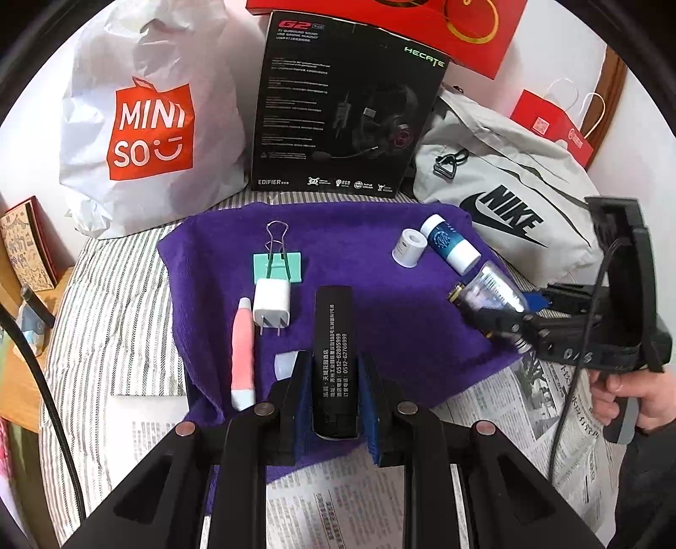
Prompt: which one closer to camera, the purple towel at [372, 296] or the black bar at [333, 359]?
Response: the black bar

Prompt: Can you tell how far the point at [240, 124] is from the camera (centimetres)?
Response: ~22.3 centimetres

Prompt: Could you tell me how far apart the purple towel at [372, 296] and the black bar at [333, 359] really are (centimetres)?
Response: ~13.0 centimetres

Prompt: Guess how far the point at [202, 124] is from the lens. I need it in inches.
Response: ~6.4 inches

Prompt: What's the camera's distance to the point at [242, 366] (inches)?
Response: ~6.4 inches

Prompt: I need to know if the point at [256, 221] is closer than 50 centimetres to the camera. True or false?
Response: true

